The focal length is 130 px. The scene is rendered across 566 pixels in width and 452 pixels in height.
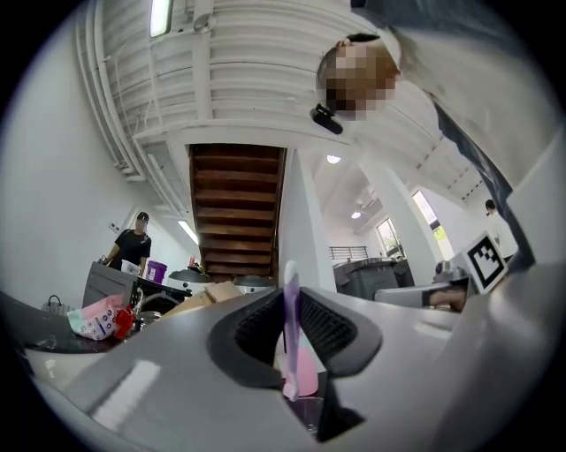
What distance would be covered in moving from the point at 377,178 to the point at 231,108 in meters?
1.82

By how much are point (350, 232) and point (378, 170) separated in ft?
18.87

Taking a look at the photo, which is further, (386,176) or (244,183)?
(244,183)

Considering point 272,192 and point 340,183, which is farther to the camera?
point 340,183

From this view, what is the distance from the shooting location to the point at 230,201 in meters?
1.79

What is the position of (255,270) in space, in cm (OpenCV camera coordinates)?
(-53.1, 84.4, 232.7)

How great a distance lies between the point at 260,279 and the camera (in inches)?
55.94

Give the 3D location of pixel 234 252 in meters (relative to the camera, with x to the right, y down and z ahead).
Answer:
(-0.863, 0.498, 2.219)

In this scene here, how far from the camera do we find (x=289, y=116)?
1301 millimetres

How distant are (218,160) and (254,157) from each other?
46.6 cm

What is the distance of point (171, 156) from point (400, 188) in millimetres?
2655

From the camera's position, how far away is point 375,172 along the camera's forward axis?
4.152 feet

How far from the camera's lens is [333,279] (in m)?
0.70

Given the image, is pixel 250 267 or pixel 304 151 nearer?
pixel 304 151

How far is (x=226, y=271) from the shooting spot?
7.268 ft

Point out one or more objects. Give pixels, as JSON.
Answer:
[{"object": "pale purple toothbrush", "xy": [291, 322]}]

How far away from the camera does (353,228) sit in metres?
6.16

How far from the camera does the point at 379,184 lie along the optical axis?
1.21m
